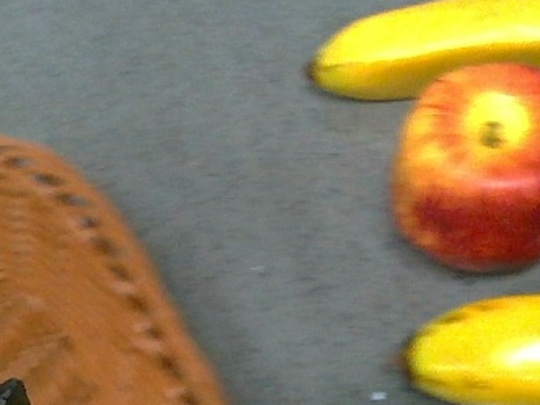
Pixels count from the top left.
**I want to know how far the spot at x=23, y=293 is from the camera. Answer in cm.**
It's roughly 25.8cm from the lens.

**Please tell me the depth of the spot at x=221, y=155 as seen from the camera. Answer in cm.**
The spot at x=221, y=155 sits about 31.2cm away.

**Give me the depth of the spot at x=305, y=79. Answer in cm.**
The spot at x=305, y=79 sits about 33.7cm away.

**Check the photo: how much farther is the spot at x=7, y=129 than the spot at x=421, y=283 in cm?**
The spot at x=7, y=129 sits 9.2cm further back.

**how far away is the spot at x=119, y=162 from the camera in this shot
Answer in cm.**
It's about 31.8cm away.

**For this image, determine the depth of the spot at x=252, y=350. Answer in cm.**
About 24.6cm from the camera.

